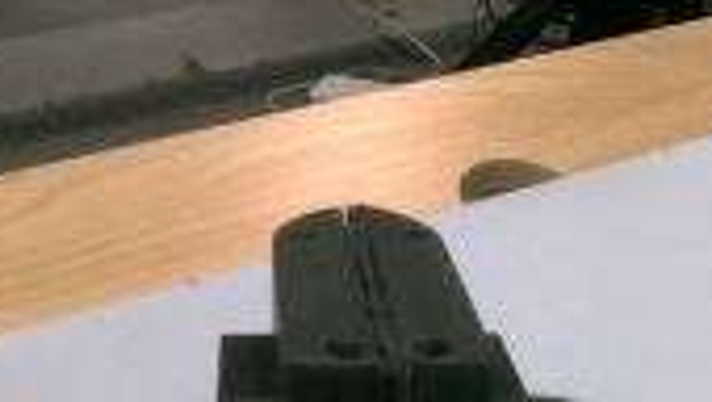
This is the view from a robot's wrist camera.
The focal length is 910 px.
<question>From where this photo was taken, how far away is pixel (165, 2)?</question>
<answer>Approx. 169cm.</answer>
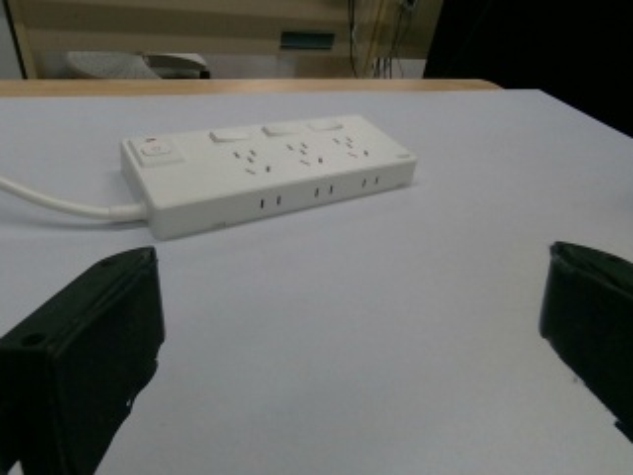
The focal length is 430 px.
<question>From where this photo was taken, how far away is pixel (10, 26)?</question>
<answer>Approx. 118cm.</answer>
